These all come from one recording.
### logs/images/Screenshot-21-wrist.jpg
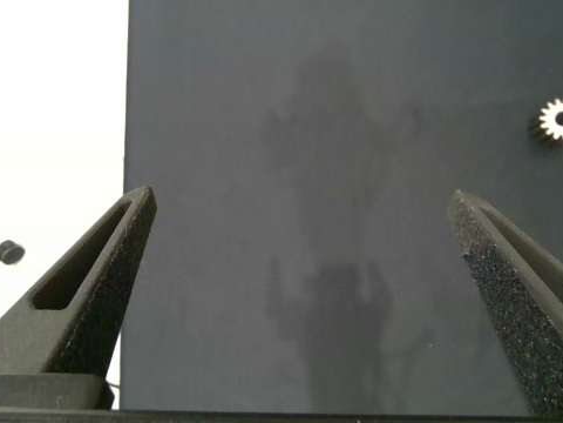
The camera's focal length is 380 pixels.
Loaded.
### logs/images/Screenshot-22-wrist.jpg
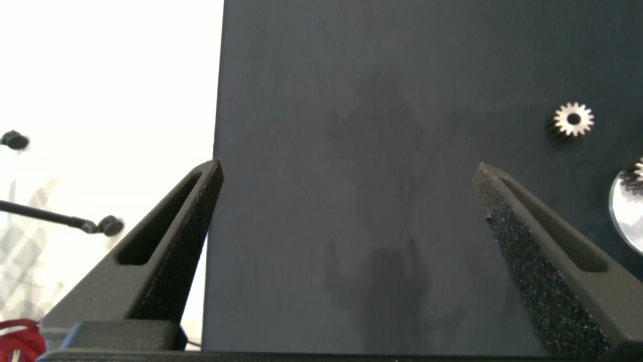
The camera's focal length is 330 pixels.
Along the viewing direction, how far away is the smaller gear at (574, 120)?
39.7 cm.
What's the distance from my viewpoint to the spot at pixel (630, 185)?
38.2 cm.
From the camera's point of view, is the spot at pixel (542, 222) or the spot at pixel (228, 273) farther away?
The spot at pixel (228, 273).
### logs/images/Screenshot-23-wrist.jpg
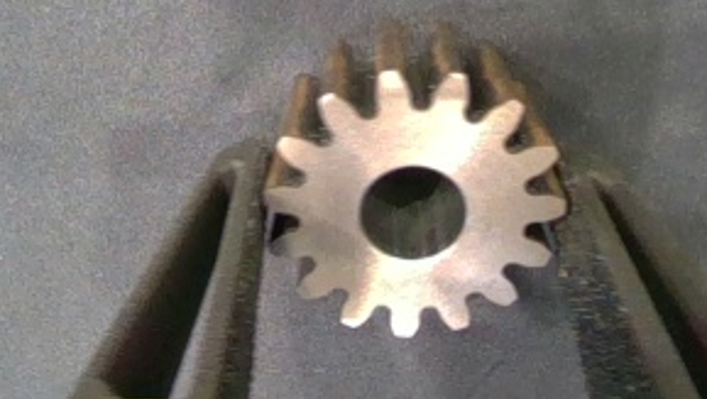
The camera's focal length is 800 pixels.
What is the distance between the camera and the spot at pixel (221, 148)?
13.6 cm.
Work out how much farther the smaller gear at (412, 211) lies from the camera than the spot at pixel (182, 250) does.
2.9 cm.
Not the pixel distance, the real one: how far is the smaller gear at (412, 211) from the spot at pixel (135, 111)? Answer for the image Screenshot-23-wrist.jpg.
4.9 cm.
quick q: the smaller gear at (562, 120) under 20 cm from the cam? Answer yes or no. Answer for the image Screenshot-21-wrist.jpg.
No.
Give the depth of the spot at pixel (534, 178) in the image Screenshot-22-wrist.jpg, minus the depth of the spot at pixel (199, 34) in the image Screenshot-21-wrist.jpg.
-6.2 cm.
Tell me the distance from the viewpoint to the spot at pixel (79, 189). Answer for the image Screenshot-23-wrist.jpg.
14.0 cm.
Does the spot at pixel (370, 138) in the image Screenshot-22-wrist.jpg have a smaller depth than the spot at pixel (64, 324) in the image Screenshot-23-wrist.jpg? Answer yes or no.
No.
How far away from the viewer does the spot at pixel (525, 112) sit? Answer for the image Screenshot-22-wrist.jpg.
42.7 cm.
